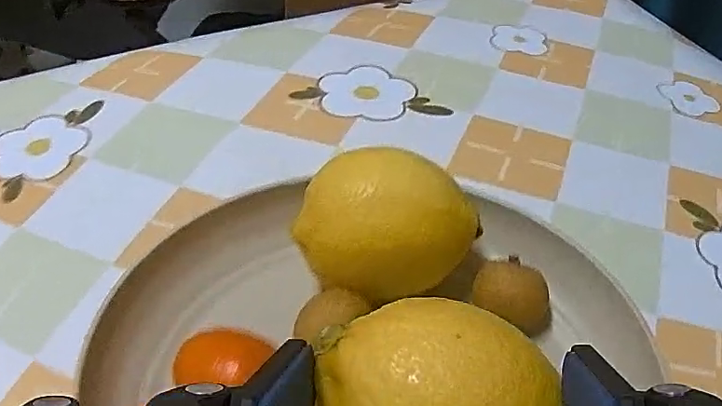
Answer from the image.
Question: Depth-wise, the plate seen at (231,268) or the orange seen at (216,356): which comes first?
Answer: That's the orange.

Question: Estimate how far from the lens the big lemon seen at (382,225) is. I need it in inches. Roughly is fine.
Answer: Maybe 9 inches.

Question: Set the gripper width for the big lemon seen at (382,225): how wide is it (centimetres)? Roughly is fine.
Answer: Approximately 6 centimetres.

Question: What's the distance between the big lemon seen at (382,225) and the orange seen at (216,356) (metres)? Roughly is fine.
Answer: I'd say 0.07 metres.

